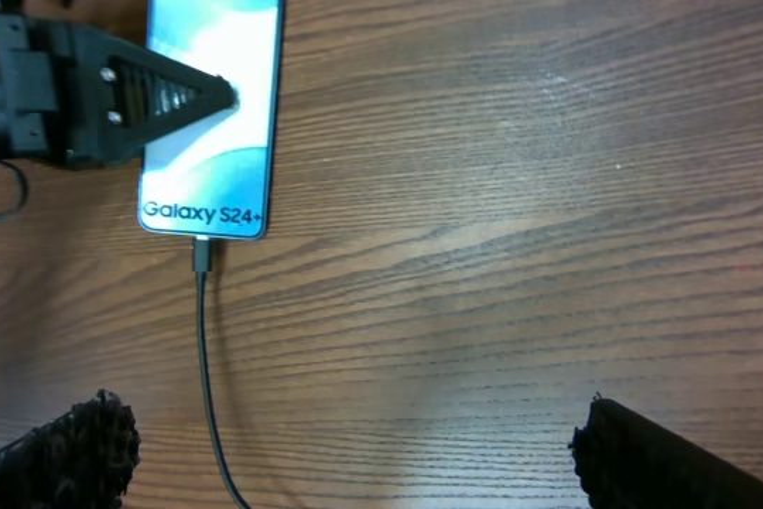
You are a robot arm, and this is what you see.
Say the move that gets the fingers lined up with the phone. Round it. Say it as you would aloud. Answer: Ten centimetres to the left; zero centimetres up.
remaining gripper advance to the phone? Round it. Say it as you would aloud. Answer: Twenty-one centimetres.
